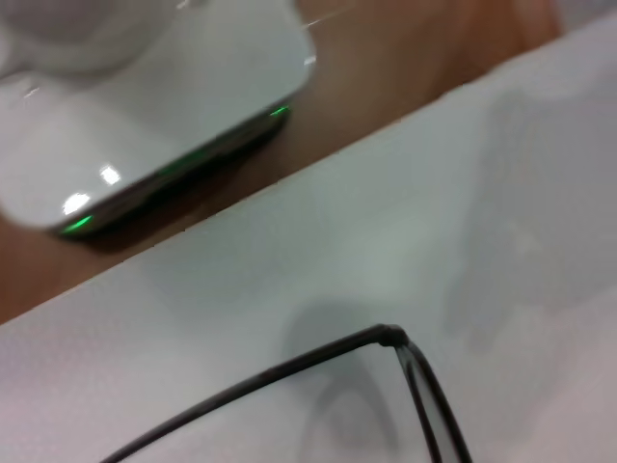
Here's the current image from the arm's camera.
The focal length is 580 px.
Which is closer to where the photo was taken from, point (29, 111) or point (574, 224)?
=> Point (574, 224)
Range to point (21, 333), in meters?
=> 0.180 metres
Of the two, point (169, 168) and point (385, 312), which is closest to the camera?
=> Point (385, 312)
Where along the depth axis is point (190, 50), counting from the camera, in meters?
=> 0.588 metres
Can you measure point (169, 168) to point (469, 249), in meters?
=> 0.448 metres
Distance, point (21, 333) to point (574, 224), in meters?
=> 0.194 metres
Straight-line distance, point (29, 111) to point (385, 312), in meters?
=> 0.476 metres
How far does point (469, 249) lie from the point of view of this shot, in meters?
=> 0.212 metres
